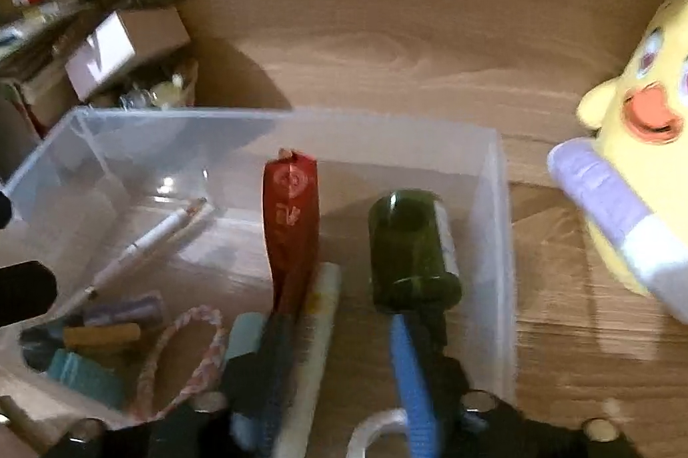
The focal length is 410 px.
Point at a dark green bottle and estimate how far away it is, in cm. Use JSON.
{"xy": [411, 242], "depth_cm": 18.9}
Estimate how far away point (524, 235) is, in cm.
23.5
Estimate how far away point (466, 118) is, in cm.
29.3
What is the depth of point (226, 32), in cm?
28.6
